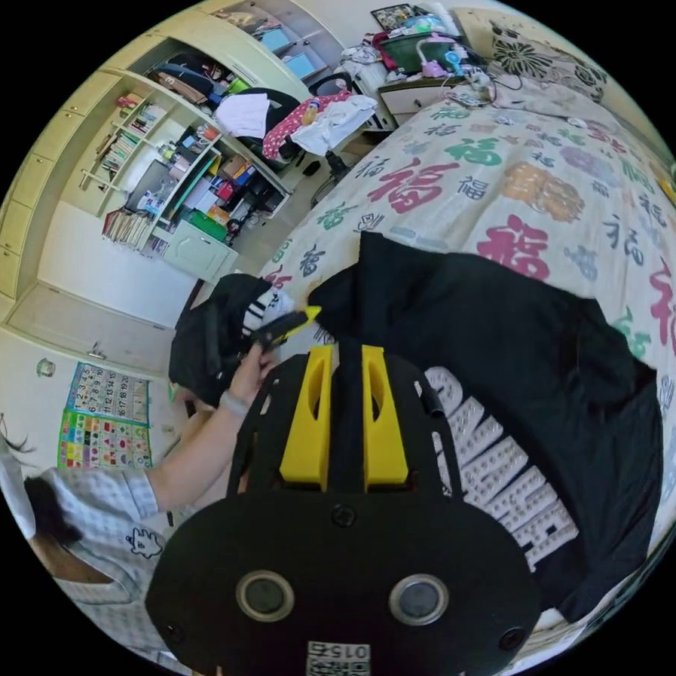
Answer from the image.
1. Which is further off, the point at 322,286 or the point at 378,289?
point at 322,286
